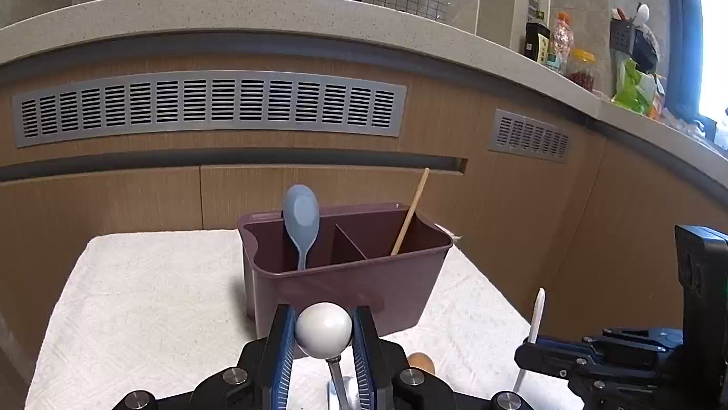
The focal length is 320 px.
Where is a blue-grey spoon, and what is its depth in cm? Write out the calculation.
Position in the image: (300, 214)
Opposite edges: (285, 226), (319, 226)
Apparent size = 319 − 285 = 34 px
Physical size ≈ 3.0 cm
Distance = focal length × physical size ÷ apparent size = 320 × 3.0 ÷ 34 = 28.2 cm
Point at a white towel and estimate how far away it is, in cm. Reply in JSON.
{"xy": [136, 320], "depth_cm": 28.4}
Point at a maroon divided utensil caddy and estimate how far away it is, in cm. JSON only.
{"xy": [320, 288], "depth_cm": 24.3}
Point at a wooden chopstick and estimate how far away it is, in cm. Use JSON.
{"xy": [411, 211], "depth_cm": 33.9}
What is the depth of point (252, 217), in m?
0.292
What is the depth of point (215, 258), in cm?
40.0
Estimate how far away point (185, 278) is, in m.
0.357
